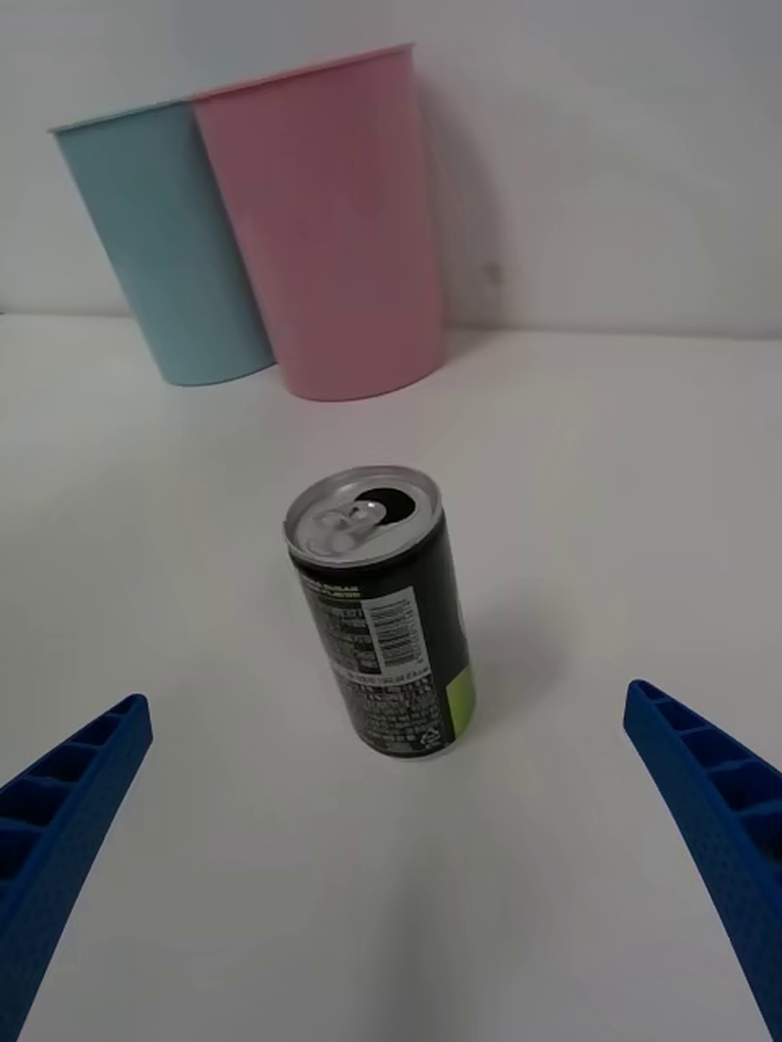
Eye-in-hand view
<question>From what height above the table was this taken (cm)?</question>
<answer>~21.8cm.</answer>
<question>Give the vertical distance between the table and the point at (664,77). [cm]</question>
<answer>~17.2cm.</answer>
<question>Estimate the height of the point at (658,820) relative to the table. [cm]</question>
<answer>~0.0cm.</answer>
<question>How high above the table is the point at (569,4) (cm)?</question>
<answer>~22.2cm.</answer>
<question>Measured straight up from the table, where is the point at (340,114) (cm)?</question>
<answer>~19.3cm.</answer>
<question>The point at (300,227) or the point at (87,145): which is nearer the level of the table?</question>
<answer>The point at (300,227).</answer>
